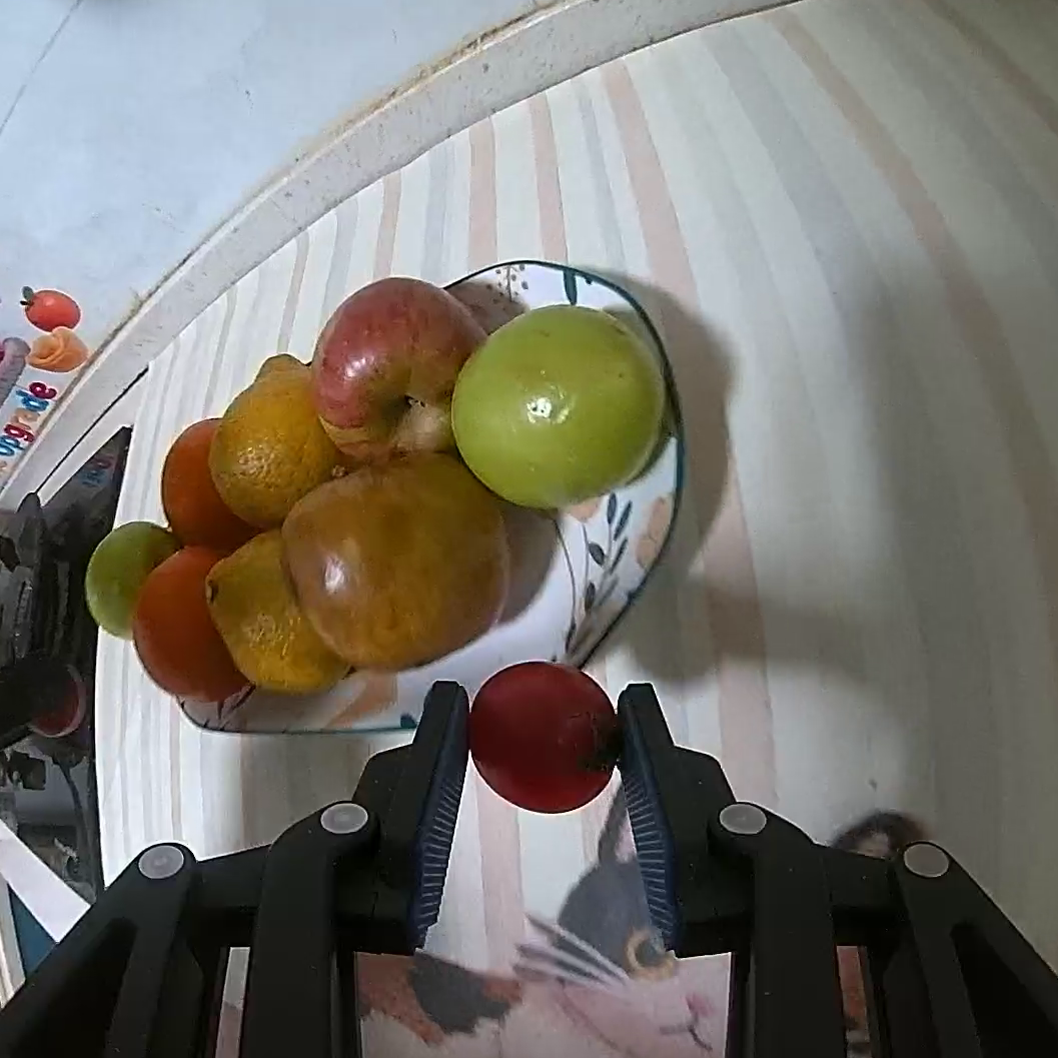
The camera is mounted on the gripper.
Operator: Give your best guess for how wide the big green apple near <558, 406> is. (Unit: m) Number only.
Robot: 0.056
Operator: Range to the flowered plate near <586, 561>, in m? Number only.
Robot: 0.186
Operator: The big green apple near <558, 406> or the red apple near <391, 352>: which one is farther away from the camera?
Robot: red apple
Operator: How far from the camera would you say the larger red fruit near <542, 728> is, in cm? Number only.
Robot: 11.3
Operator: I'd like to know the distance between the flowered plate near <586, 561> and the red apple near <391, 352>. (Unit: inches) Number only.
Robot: 3.3
